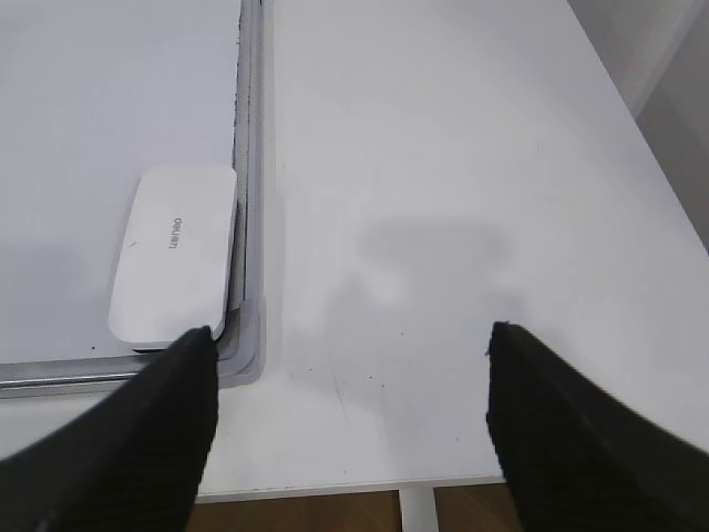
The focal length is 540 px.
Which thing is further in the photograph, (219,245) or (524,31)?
(524,31)

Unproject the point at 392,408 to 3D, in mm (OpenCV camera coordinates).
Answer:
(19, 89, 297)

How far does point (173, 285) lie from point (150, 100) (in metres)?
0.199

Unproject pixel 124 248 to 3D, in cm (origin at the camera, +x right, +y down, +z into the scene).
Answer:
(-13.2, 0.2, 31.1)

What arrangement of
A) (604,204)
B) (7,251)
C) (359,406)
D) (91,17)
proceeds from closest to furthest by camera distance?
1. (359,406)
2. (7,251)
3. (604,204)
4. (91,17)

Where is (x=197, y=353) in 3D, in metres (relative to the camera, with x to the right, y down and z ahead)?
(-0.031, 0.021, 0.105)

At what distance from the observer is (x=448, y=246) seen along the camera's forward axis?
14.25 inches

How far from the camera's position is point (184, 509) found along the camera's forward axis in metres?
0.101

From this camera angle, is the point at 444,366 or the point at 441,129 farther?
the point at 441,129

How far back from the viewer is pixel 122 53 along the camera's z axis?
46.2cm

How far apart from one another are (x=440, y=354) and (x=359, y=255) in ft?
0.271

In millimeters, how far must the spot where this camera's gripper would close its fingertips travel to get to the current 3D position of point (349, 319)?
207

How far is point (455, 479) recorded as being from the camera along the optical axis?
27.7cm

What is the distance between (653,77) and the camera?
0.675 meters

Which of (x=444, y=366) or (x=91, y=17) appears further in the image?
(x=91, y=17)

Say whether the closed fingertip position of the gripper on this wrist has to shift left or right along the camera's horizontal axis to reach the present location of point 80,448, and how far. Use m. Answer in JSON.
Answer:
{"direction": "left", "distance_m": 0.036}

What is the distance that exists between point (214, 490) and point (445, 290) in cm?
17.2

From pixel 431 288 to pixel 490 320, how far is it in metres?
0.040

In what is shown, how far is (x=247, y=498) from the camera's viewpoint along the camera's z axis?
0.890 feet

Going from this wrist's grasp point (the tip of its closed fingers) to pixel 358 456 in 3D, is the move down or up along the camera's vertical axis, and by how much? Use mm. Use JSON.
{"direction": "down", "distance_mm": 83}

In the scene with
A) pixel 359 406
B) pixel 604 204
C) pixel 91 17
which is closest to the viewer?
pixel 359 406

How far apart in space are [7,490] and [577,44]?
1.783ft

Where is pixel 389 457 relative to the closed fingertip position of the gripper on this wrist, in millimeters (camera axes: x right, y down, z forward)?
(18, 84, 161)

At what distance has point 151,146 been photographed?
0.397 meters

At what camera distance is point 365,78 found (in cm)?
46.1

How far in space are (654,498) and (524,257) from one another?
12.10 inches

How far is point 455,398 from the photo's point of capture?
302mm
